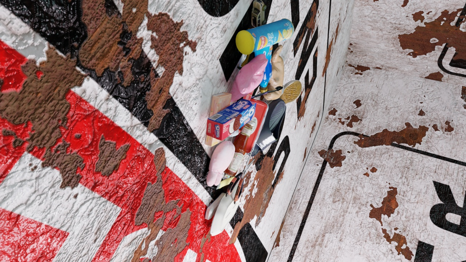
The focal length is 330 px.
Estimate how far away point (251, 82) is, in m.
1.002
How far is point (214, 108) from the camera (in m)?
1.007
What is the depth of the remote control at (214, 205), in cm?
122.0
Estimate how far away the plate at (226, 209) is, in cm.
128.9
